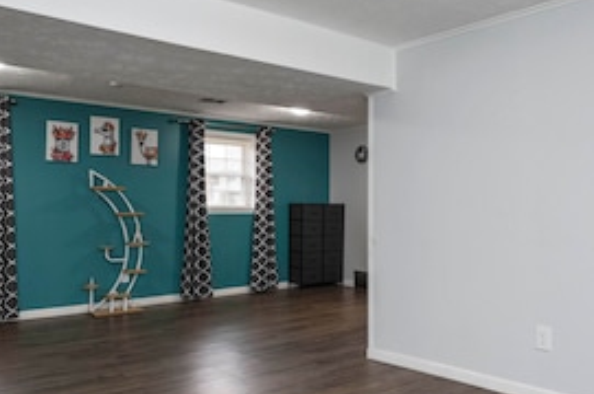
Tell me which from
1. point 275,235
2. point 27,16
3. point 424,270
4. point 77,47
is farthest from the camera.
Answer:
point 275,235

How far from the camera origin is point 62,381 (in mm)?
3781

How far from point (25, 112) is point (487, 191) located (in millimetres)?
4839

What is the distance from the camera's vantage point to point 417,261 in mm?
3998

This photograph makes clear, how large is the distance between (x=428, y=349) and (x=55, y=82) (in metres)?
4.18

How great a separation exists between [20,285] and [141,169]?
1868 millimetres

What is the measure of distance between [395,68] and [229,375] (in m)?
2.56

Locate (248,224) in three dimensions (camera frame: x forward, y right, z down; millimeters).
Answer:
(7838, -657, 409)

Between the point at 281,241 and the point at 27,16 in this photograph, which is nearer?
the point at 27,16

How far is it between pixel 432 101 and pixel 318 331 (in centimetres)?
252

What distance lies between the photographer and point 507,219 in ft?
11.3

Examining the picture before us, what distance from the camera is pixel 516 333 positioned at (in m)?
3.38

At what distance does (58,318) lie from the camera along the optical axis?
6015 mm

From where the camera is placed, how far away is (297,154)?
27.4ft

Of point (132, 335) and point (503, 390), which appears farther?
point (132, 335)

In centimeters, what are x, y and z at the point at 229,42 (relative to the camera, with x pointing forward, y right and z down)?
(333, -39, -89)

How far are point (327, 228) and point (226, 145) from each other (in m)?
1.90

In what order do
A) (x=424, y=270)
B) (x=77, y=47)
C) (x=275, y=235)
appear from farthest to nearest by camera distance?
(x=275, y=235)
(x=424, y=270)
(x=77, y=47)

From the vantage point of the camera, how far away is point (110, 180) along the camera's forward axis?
6592 mm

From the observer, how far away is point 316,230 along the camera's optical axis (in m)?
8.12

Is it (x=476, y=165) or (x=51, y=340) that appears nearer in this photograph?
(x=476, y=165)

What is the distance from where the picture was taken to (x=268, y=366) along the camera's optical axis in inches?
162

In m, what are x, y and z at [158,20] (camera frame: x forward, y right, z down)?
(3.06, -0.73, -0.93)
